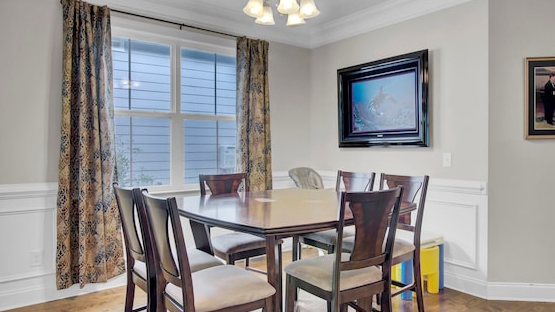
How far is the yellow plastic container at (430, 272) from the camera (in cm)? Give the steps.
Edge pixels: (429, 246), (429, 292)
Actual span ~ 38.3 cm
Span in pixels = 292 - 246 = 46 px
Focal length ~ 390 px
Depth = focal length * actual span / span in pixels = 390 * 38.3 / 46 = 324.7 cm
